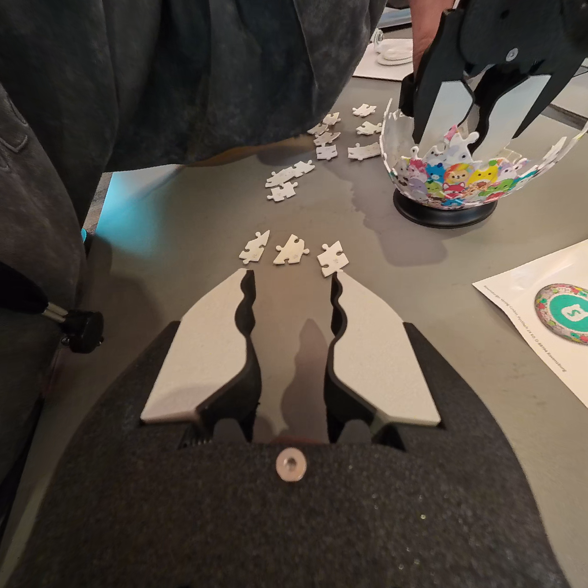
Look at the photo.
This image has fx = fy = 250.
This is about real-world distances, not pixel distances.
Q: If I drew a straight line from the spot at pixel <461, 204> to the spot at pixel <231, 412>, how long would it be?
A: Straight line: 21.9 cm.
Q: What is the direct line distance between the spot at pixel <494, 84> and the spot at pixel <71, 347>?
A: Just about 36.5 cm.
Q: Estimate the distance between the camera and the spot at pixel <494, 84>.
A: I'd estimate 17.8 cm.
